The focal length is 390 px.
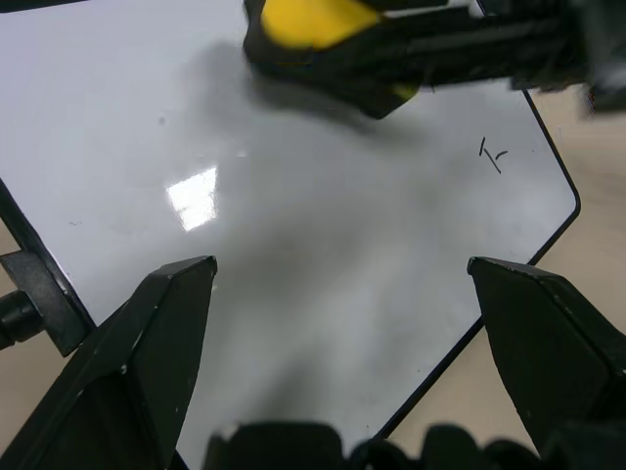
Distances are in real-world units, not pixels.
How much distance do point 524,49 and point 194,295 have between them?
0.391ft

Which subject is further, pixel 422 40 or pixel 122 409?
pixel 422 40

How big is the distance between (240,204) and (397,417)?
105 mm

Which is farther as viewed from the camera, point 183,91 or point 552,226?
point 552,226

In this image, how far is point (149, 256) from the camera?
0.123 m

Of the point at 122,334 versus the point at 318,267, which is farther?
the point at 318,267

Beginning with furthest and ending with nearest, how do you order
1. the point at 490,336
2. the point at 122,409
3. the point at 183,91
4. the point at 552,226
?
the point at 552,226 > the point at 183,91 > the point at 490,336 > the point at 122,409

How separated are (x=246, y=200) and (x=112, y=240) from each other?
47 millimetres

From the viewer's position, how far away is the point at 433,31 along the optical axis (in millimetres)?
117

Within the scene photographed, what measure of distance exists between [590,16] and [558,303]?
3.43 inches

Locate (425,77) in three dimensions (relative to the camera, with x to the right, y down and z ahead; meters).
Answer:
(0.037, -0.052, 0.125)

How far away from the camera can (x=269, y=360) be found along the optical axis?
0.133 m

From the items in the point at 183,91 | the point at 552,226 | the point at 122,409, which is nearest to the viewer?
the point at 122,409

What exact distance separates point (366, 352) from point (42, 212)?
0.121 meters

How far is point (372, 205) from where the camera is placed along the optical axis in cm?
16.9

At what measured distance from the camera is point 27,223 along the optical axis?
109 millimetres

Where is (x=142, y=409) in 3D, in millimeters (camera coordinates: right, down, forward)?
(-28, 28, 62)

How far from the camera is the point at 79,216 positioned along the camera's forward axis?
4.59 inches

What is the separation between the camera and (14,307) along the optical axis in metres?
0.095

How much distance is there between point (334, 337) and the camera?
149 millimetres

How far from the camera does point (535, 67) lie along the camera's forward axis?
0.394ft

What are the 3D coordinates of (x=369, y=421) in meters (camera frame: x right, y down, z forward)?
(0.022, 0.071, 0.147)
